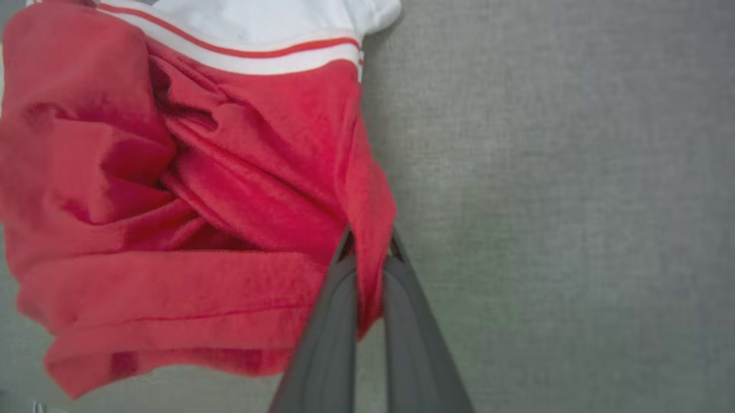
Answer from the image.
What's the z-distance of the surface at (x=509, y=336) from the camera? The camera is 11.8 centimeters from the surface at (x=509, y=336).
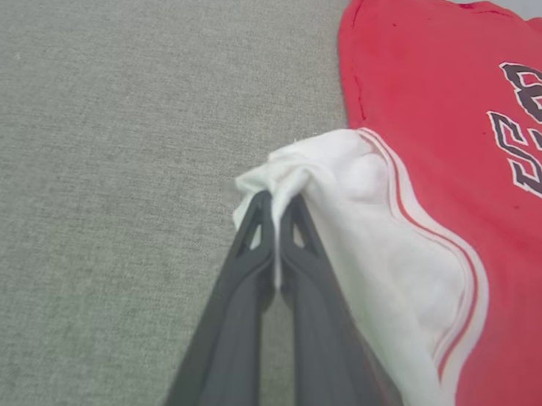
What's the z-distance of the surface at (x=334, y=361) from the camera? The camera is 6.2 centimeters from the surface at (x=334, y=361).
